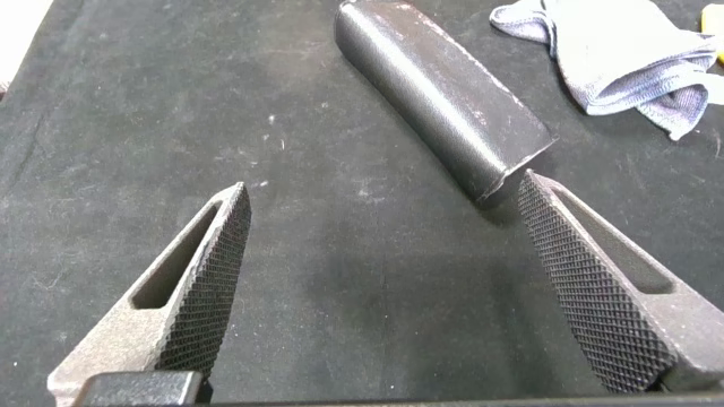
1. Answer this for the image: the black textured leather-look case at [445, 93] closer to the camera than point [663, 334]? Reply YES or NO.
NO
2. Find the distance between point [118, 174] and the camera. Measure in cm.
24.3 cm
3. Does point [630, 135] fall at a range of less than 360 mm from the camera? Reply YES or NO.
YES
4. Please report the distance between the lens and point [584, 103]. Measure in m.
0.258 m
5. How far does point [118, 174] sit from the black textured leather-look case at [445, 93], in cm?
22.1 cm
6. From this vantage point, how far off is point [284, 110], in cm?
27.2 cm
